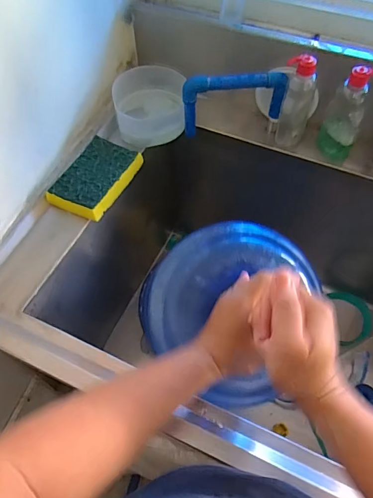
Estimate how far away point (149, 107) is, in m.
0.68
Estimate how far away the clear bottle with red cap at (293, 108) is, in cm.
65.3
